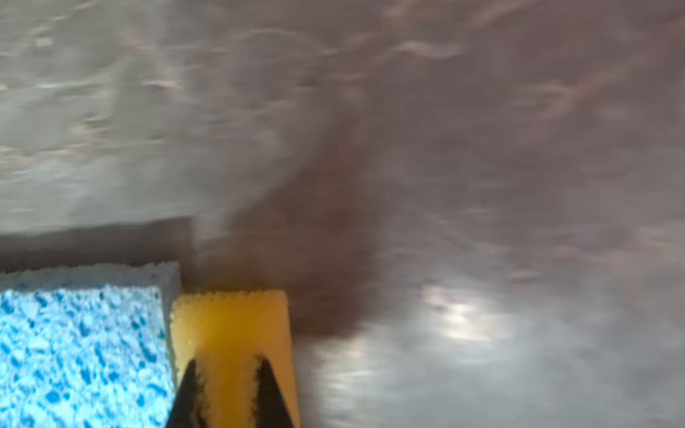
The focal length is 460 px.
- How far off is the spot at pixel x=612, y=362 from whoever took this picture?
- It's 0.131 metres away.
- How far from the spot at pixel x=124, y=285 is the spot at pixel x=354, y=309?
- approx 0.057 metres
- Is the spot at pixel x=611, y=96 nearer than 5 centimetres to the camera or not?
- No.
